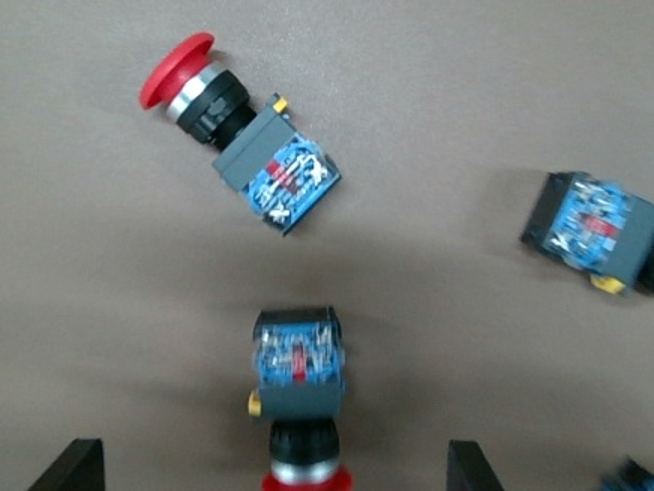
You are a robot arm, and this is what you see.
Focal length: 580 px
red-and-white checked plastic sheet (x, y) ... Not in this picture
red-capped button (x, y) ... x=302, y=407
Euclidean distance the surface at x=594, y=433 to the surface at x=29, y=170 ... 275 millimeters
